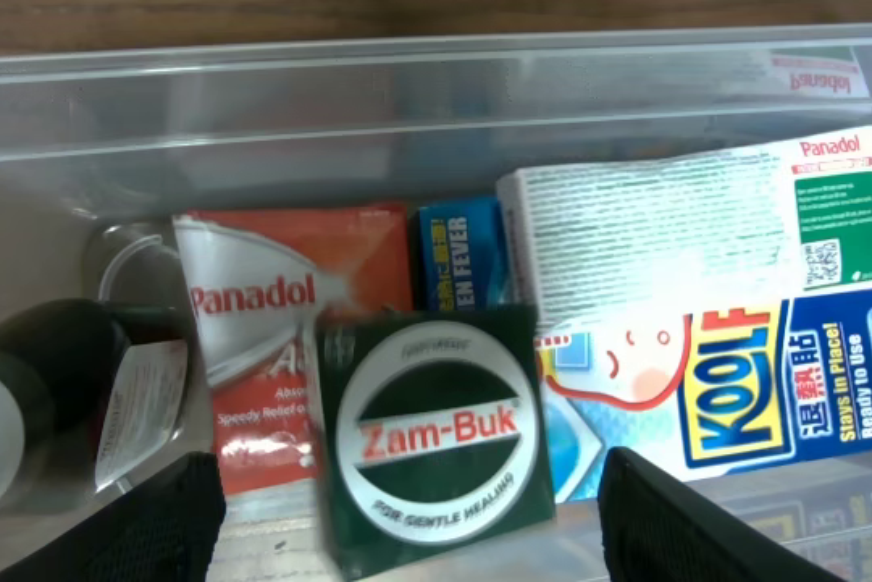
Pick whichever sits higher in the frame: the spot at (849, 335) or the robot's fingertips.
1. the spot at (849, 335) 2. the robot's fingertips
1.
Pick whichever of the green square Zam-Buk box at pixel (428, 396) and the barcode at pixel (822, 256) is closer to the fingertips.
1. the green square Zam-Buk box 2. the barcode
1.
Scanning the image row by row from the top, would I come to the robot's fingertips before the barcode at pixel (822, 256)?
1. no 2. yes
1.
